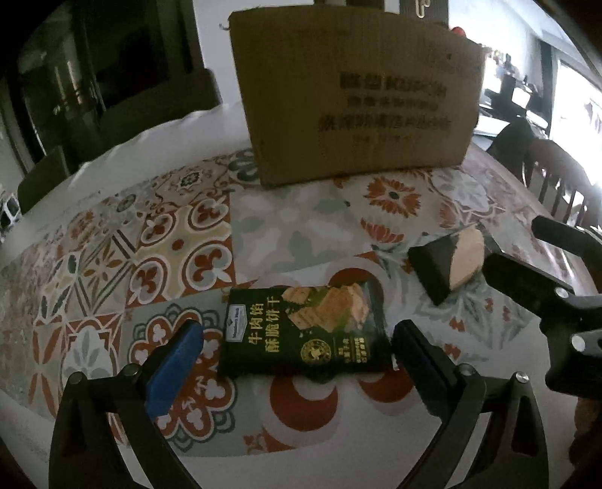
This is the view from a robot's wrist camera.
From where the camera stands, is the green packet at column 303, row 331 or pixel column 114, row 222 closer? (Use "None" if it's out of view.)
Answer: The green packet at column 303, row 331.
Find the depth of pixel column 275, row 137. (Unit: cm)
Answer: 15.3 cm.
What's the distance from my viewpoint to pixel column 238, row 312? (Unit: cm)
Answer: 11.3 cm.
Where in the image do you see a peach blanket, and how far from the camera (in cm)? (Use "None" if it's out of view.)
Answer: None
